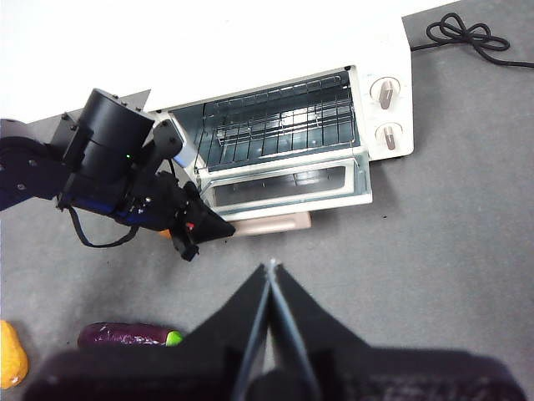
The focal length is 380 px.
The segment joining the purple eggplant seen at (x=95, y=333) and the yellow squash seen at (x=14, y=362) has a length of 136 mm.
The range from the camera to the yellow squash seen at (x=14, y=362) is 528 mm.
